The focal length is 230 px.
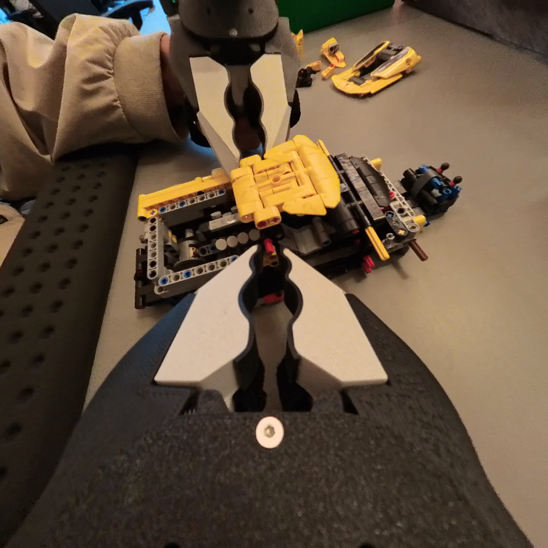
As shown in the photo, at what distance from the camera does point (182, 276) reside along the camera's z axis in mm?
154

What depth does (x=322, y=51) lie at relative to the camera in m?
0.347

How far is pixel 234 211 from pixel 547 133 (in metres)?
0.288

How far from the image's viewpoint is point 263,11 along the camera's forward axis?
16.9 cm

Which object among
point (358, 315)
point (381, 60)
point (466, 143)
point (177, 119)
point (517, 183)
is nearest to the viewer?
point (358, 315)

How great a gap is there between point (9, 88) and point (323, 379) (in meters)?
0.404

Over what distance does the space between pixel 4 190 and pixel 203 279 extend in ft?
1.135

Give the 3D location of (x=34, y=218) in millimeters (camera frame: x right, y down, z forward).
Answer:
(-251, -58, 240)

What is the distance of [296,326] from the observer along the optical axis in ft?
0.263

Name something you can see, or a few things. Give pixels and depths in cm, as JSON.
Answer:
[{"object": "green box", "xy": [326, 12], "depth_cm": 39.5}, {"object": "chassis", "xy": [356, 213], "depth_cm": 15.3}, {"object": "panel", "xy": [284, 183], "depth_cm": 14.2}]

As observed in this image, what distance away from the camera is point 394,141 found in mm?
238

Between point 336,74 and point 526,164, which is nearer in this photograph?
point 526,164

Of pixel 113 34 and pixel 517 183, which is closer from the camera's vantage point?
pixel 517 183

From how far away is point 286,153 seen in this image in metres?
0.149

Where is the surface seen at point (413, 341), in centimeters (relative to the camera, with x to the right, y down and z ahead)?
(8.9, 4.3, 14.6)

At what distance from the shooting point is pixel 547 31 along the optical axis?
0.802ft

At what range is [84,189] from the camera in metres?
0.259

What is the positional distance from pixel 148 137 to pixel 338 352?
341 millimetres
